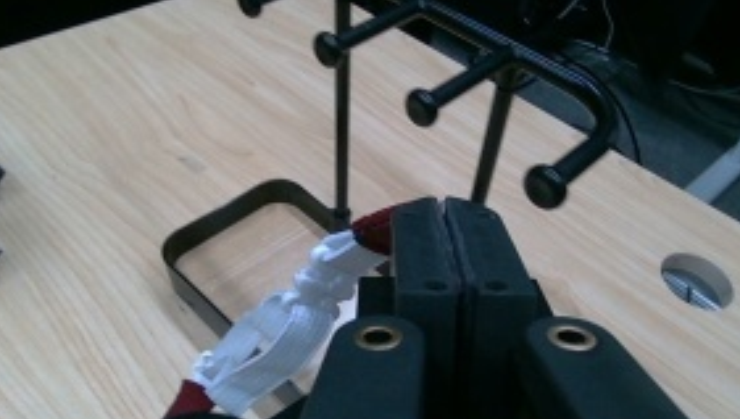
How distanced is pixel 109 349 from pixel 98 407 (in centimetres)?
3.5

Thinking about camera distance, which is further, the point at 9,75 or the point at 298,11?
the point at 298,11

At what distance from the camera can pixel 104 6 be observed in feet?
3.690

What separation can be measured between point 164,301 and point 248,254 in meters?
0.056

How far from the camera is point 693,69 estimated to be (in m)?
1.876

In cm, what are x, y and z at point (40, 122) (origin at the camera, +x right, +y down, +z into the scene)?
(-25.2, -6.7, 45.1)

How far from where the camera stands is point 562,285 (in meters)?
0.372

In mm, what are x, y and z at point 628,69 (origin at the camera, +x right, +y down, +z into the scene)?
(836, -452, 1826)

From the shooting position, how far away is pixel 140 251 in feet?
1.212

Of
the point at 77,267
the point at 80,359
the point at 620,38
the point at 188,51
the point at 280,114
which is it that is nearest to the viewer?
the point at 80,359

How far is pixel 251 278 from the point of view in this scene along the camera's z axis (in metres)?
0.347

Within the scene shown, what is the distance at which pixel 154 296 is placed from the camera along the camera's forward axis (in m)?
0.345

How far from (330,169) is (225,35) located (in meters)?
0.216

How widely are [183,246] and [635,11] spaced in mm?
1707

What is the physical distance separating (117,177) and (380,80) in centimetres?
24.0

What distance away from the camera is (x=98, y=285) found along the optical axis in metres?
0.349

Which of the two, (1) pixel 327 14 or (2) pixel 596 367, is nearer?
(2) pixel 596 367

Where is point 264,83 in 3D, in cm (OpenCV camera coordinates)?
(-9.2, -11.1, 51.0)

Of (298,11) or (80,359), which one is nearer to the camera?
(80,359)

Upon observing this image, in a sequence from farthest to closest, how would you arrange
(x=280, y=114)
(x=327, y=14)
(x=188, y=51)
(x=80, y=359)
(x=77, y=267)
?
(x=327, y=14) > (x=188, y=51) > (x=280, y=114) > (x=77, y=267) > (x=80, y=359)

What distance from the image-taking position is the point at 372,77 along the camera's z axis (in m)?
0.530

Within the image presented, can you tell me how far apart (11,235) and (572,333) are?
0.391 metres

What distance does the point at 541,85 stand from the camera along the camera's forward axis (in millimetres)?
1753
